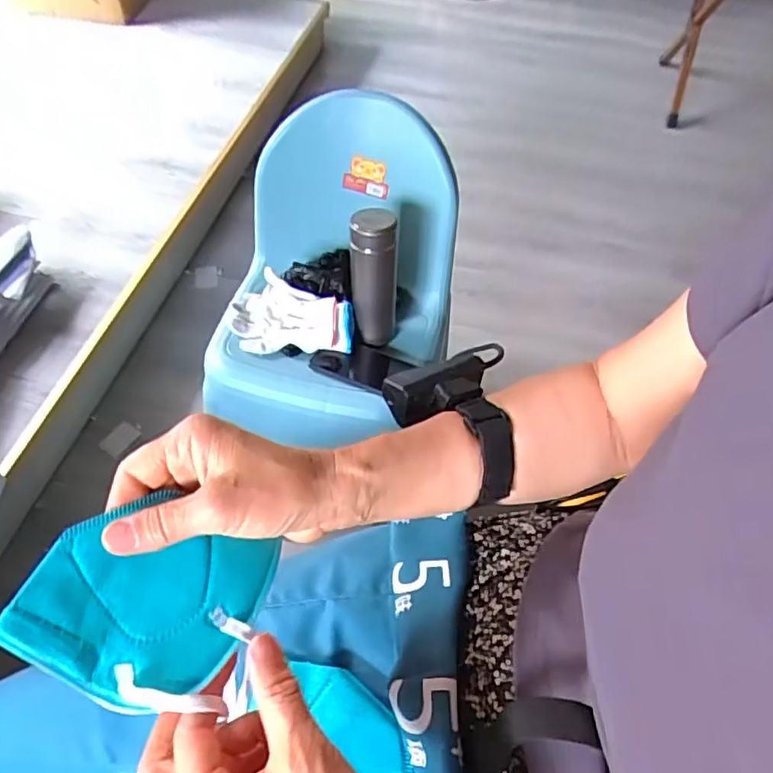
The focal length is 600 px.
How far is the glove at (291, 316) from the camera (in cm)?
89.2
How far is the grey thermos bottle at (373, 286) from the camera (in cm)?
85.9
